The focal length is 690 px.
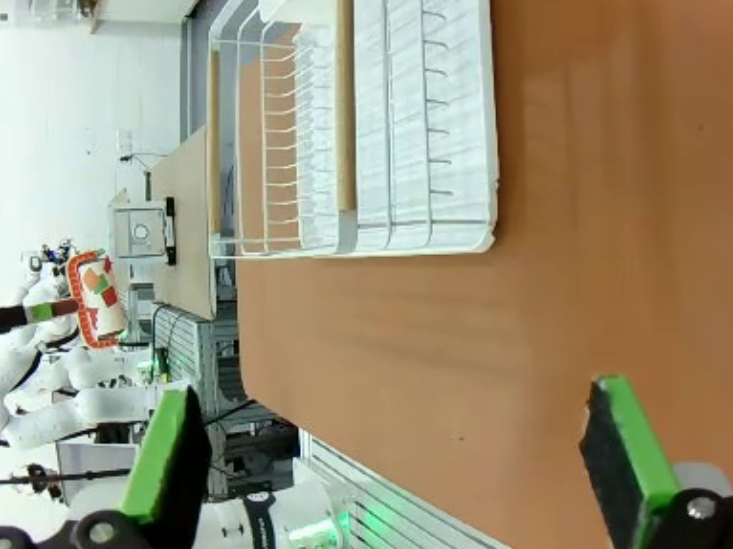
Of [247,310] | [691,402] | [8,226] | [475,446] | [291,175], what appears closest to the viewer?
[691,402]

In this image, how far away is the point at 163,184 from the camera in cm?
295.9

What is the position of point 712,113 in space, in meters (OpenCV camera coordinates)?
(0.203, -0.093, 0.364)

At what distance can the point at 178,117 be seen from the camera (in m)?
4.258

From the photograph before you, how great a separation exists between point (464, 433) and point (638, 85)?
0.346 metres

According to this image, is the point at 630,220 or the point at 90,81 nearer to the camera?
the point at 630,220

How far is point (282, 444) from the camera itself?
2471 mm

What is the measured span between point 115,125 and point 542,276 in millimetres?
4037

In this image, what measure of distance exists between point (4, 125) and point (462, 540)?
3.920m

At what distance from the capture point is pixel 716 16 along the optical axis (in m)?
0.354

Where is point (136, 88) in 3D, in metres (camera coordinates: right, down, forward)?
(-1.465, -1.154, 4.118)

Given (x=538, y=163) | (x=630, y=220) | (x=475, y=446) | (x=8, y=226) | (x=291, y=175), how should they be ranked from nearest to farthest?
(x=630, y=220)
(x=538, y=163)
(x=475, y=446)
(x=291, y=175)
(x=8, y=226)

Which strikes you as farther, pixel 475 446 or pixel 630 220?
pixel 475 446

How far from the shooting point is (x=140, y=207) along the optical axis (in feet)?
10.002

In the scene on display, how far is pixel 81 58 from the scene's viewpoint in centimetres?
392.6

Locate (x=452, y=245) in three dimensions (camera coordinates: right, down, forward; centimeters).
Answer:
(7.5, -2.5, 59.8)

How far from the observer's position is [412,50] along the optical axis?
26.48 inches

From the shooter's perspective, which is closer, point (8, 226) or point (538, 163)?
point (538, 163)

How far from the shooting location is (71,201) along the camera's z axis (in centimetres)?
393.5

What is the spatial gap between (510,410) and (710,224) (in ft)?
0.807

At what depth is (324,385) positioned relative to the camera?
90.6cm

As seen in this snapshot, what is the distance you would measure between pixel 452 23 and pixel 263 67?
52.5 centimetres

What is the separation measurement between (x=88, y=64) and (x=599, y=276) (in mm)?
4187
